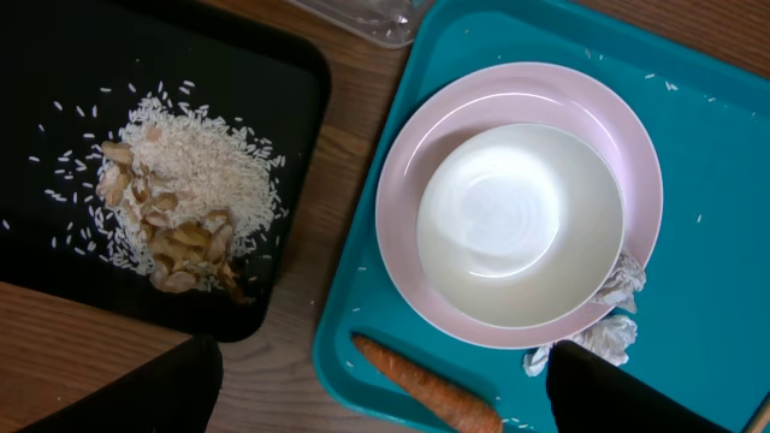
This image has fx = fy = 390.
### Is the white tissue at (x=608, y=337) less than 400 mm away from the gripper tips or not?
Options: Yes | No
Yes

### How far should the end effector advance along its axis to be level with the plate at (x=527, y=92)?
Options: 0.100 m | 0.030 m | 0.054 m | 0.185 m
0.185 m

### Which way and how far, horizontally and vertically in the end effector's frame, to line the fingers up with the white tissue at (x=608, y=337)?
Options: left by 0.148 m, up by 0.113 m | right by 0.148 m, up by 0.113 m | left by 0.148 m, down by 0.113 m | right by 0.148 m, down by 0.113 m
right by 0.148 m, down by 0.113 m

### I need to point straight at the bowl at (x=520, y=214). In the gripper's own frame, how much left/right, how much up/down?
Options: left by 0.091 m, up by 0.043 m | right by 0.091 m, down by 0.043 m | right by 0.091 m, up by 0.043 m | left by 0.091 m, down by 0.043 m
right by 0.091 m, down by 0.043 m

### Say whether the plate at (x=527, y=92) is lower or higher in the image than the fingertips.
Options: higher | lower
higher

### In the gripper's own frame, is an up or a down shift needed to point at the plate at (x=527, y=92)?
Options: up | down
up

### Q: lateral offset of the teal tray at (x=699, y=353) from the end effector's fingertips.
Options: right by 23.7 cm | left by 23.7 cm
right by 23.7 cm

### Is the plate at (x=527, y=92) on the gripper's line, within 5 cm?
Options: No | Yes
No

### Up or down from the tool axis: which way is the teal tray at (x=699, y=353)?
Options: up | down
down

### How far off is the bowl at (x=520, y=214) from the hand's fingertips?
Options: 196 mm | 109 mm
196 mm

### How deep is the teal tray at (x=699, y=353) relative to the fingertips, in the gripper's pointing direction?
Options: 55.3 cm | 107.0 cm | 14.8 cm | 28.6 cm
14.8 cm

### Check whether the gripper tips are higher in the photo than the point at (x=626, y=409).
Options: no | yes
yes

